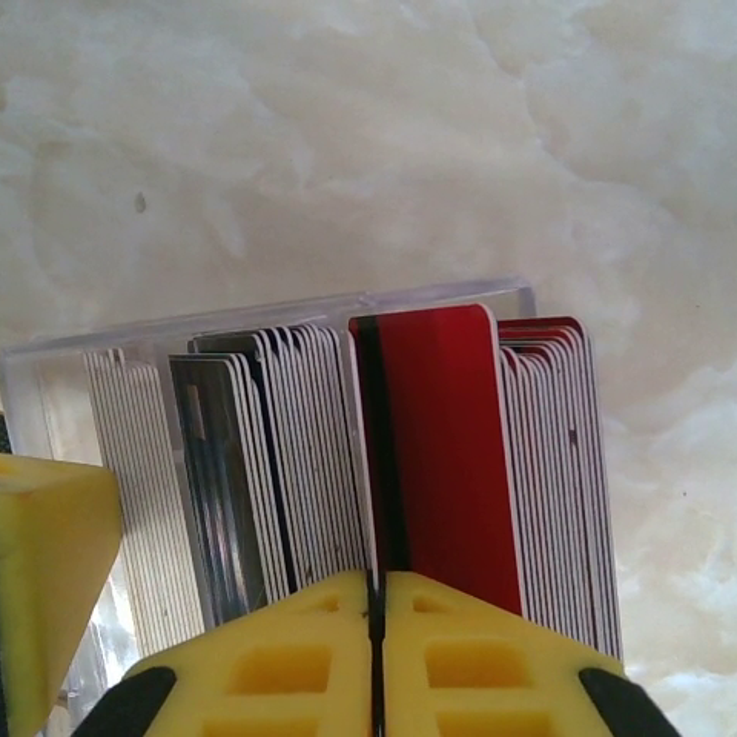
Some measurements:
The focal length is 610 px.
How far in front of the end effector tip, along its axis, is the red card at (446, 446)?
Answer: Roughly 0.6 centimeters
